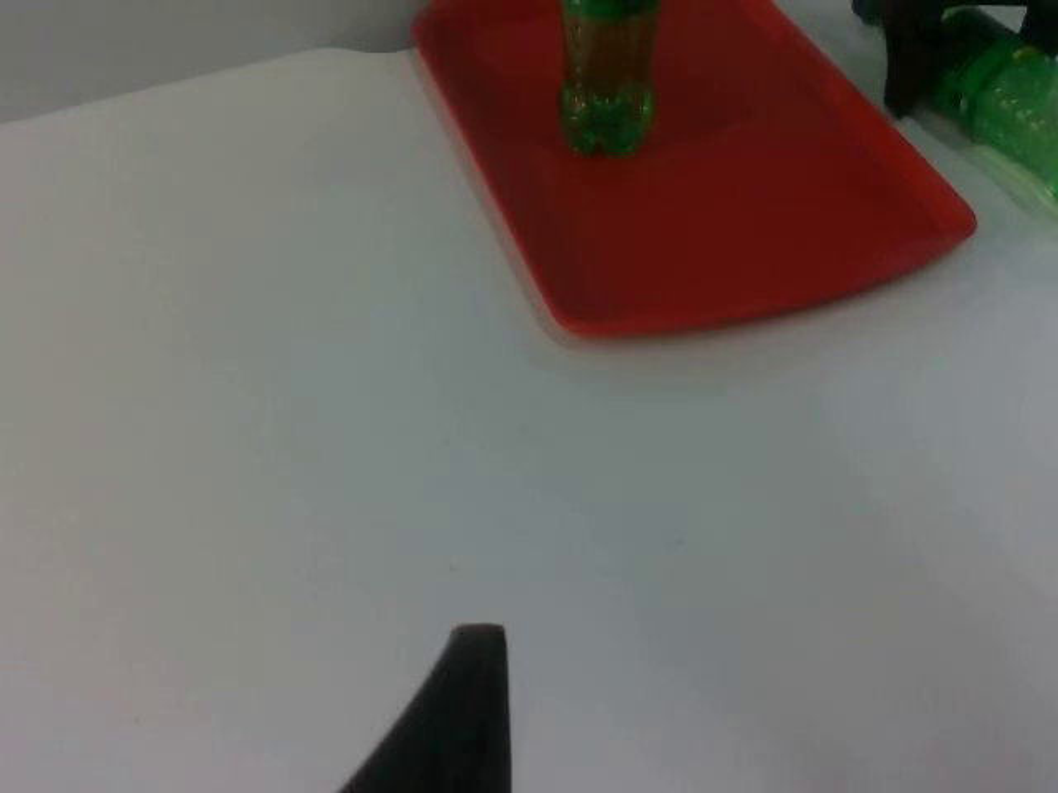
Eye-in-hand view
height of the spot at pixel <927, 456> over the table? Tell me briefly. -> Its height is 0.0cm.
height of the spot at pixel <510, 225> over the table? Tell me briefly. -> Its height is 1.5cm.
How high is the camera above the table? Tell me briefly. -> The camera is at 39.2cm.
